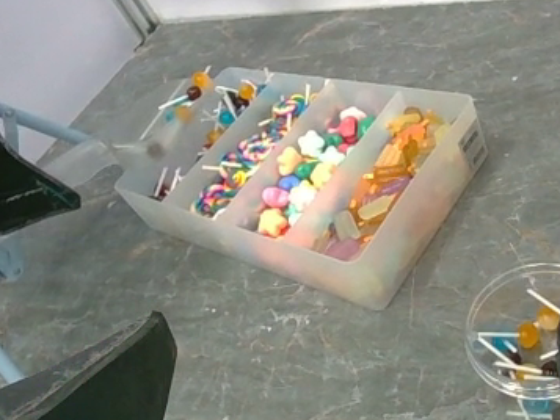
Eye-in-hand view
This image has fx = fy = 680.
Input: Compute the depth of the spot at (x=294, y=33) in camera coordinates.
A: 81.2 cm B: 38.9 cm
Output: A
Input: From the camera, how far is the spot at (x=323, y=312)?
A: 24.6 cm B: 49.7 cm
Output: B
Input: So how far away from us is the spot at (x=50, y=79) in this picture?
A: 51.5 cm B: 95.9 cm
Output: B
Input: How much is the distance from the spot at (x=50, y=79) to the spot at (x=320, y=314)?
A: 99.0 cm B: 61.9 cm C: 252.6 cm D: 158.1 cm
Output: B
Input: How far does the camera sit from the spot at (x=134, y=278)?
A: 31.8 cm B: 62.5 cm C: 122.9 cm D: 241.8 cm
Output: B
